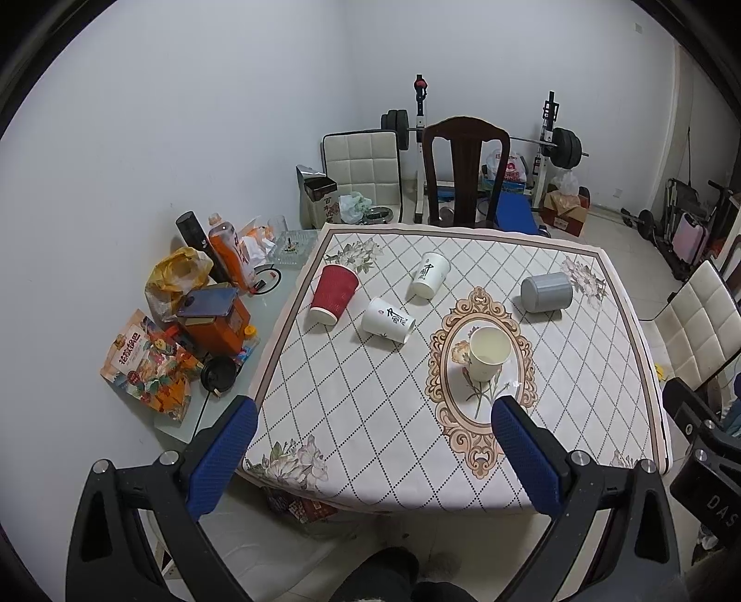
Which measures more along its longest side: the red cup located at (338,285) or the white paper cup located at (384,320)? the red cup
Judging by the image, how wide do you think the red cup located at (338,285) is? 74 mm
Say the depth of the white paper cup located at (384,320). 523 mm
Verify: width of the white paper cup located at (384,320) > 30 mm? yes
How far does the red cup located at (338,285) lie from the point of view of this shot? 587 mm
